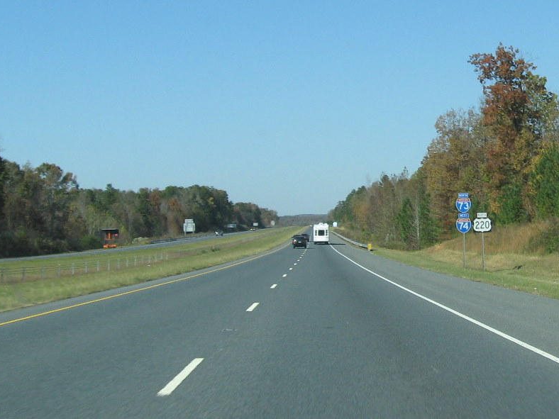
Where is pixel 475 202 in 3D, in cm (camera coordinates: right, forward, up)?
(2137, 7322, 77)

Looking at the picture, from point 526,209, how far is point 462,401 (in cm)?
5491

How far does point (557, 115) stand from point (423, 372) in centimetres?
5986

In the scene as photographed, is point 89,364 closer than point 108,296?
Yes

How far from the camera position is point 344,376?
8.93 m

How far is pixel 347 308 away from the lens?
57.8 feet

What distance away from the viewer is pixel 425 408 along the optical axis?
23.7ft

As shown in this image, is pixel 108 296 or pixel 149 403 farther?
pixel 108 296

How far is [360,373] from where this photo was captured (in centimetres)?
914

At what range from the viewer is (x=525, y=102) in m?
56.9

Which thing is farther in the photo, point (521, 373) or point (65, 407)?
point (521, 373)

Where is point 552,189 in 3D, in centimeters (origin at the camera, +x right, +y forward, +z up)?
(2026, 4983, 147)

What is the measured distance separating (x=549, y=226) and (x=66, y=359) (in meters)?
40.4

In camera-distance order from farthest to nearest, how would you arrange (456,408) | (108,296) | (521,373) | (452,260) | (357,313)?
(452,260) → (108,296) → (357,313) → (521,373) → (456,408)

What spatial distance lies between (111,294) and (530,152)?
1763 inches

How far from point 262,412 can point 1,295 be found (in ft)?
64.9

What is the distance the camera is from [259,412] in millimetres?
7113

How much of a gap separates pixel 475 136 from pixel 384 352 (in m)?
69.5

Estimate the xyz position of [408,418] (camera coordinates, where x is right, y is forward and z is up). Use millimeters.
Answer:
(1306, 6827, -2123)

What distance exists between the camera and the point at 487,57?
57.1 metres

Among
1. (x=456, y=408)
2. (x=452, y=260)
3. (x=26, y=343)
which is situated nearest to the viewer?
(x=456, y=408)

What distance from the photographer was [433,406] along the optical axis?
730 centimetres

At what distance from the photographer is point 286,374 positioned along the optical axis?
9.09 metres
